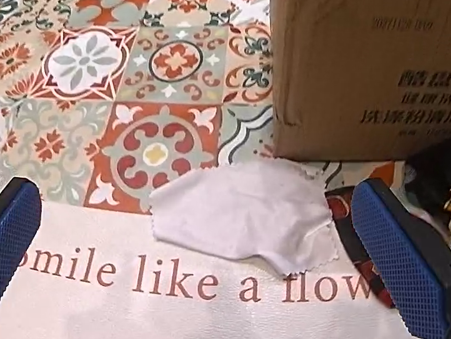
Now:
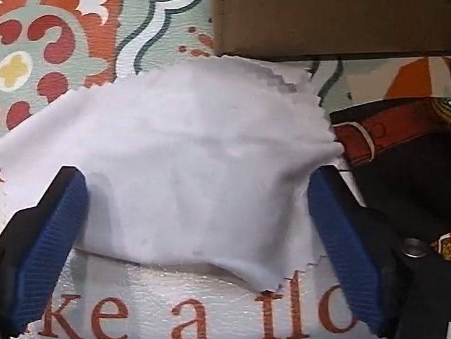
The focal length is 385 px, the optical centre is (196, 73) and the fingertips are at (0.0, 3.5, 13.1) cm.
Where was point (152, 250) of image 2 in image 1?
[234, 251]
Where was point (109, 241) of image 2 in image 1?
[211, 246]
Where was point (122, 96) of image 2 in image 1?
[221, 174]
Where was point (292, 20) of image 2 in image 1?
[313, 144]
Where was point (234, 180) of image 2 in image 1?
[276, 221]
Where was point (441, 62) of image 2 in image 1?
[401, 164]
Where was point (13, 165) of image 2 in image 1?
[158, 207]
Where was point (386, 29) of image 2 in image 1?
[366, 148]
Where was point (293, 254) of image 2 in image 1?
[301, 262]
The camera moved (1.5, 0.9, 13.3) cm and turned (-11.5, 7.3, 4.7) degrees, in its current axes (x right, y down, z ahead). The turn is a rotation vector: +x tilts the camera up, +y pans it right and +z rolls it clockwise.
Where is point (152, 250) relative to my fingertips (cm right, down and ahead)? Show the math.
Match in image 1: (234, 251)
Lens distortion: too large to triangulate
Depth ≈ 11.5 cm
Right of the camera ≈ -1.4 cm
Down from the camera ≈ 5.7 cm
From the fingertips = (right, down, depth) − fingertips = (-1.4, 5.7, 11.5) − (0.0, 3.5, 13.1) = (-1.4, 2.2, -1.6) cm
Between the fingers? maybe
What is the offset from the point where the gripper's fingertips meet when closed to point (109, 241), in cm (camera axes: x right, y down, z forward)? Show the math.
Match in image 1: (211, 246)
Lens distortion: too large to triangulate
Depth ≈ 11.7 cm
Right of the camera ≈ -2.9 cm
Down from the camera ≈ 5.6 cm
From the fingertips = (right, down, depth) − fingertips = (-2.9, 5.6, 11.7) − (0.0, 3.5, 13.1) = (-2.9, 2.1, -1.4) cm
Between the fingers? maybe
